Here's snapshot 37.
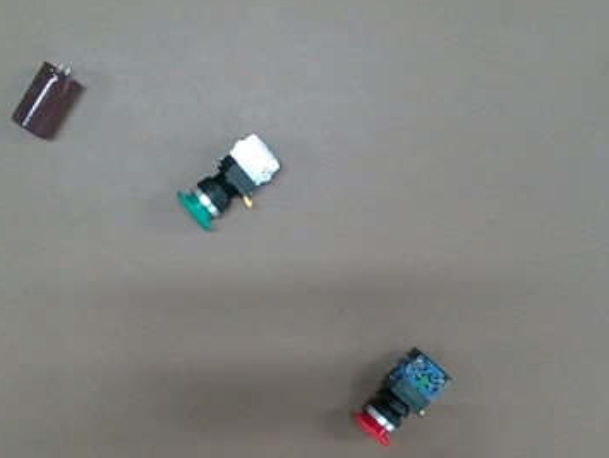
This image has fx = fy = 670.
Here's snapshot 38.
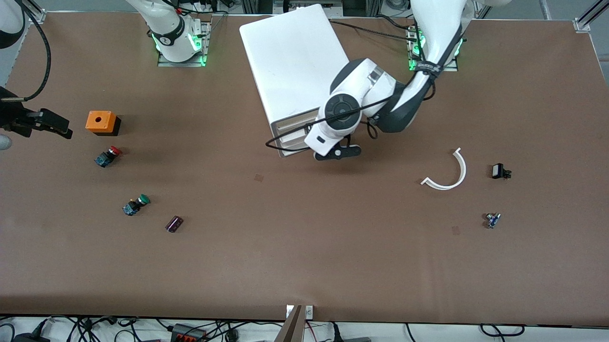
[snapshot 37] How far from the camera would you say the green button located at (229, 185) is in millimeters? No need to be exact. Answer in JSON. {"estimate_mm": 506}
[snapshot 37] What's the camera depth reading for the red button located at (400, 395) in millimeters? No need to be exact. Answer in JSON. {"estimate_mm": 527}
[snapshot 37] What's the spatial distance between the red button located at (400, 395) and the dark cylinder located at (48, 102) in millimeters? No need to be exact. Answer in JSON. {"estimate_mm": 352}
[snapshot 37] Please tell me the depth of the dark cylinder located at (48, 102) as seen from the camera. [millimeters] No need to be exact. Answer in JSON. {"estimate_mm": 490}
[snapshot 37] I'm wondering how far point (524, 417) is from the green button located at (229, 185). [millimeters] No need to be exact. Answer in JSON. {"estimate_mm": 316}
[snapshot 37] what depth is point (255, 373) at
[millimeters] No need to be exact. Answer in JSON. {"estimate_mm": 542}
